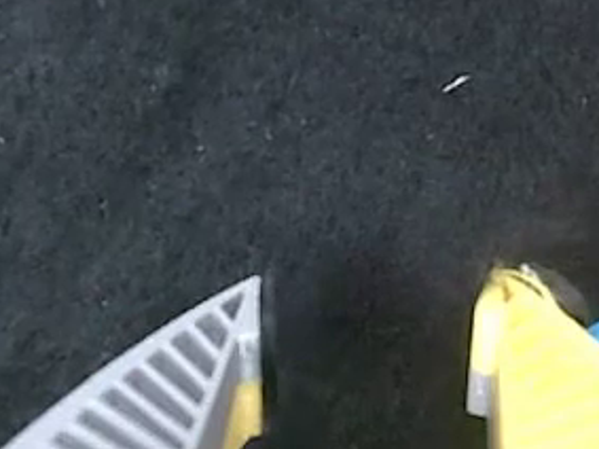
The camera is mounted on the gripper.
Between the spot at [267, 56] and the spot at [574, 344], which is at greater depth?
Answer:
the spot at [267, 56]
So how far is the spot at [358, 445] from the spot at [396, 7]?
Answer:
approximately 0.066 m
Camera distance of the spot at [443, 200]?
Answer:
approximately 0.145 m
